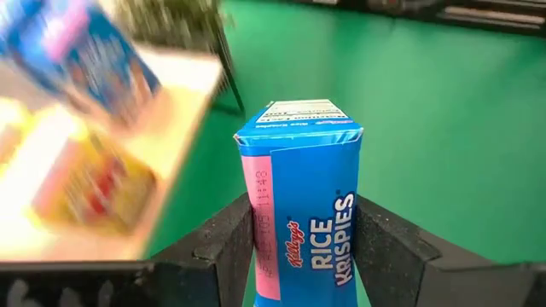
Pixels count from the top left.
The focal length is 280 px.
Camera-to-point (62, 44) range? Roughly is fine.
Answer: 232 millimeters
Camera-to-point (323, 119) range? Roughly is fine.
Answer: 106 millimeters
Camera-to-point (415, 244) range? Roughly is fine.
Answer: 65 millimeters
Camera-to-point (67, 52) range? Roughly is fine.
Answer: 237 millimeters
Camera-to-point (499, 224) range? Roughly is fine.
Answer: 400 millimeters
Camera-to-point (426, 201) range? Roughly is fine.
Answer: 420 millimeters
